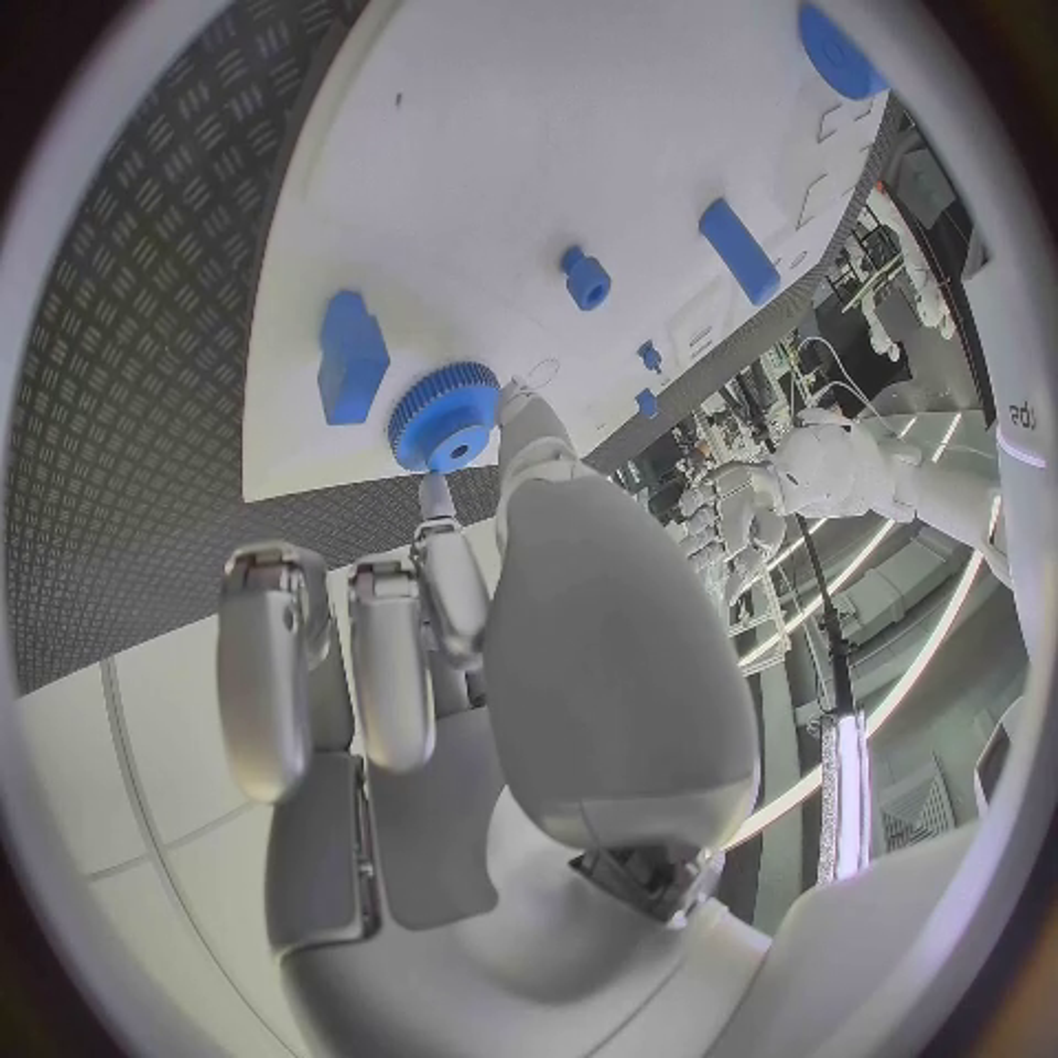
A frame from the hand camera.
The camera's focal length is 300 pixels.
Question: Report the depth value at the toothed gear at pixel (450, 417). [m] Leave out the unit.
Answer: 0.121

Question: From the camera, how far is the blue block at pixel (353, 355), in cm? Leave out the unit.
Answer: 5.9

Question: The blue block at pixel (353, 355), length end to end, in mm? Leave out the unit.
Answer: 31

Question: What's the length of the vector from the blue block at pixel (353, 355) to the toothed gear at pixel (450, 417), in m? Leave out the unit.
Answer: 0.063

